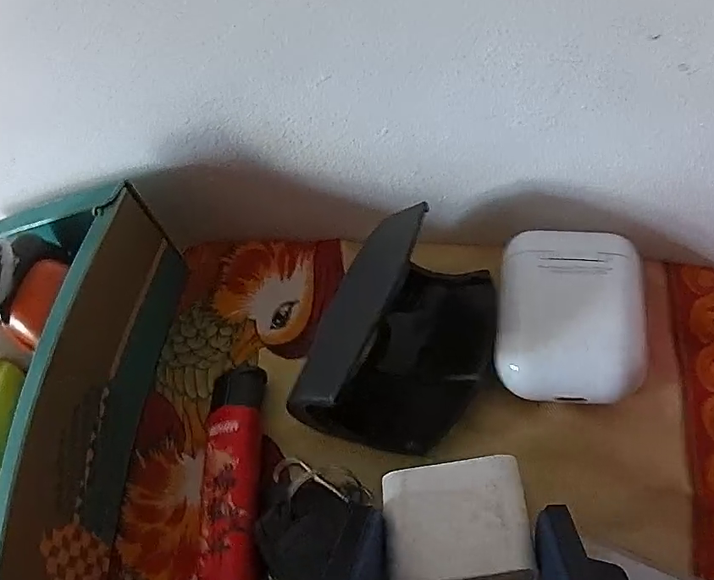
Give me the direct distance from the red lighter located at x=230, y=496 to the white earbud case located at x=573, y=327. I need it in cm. About 11.0 cm.
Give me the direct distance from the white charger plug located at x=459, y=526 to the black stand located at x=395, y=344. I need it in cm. About 6.9 cm.
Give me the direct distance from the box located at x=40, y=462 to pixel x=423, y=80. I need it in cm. About 15.7 cm.
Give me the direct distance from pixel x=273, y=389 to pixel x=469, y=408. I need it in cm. About 6.7 cm.
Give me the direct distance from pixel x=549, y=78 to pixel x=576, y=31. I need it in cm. About 1.6 cm.
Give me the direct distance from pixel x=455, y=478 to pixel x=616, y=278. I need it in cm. About 7.9 cm.
